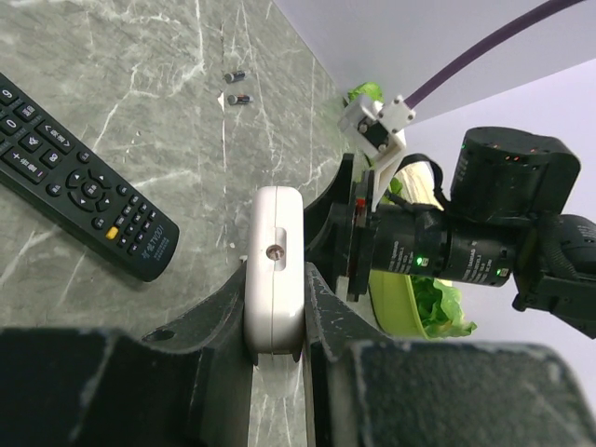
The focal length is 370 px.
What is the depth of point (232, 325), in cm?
8.3
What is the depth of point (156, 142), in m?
0.298
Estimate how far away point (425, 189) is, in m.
0.640
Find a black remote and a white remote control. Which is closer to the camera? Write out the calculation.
Black remote: at (83, 190), depth ≈ 20.7 cm
White remote control: at (275, 271), depth ≈ 10.1 cm
Comparison: 10.1 < 20.7
Closer to the camera: white remote control
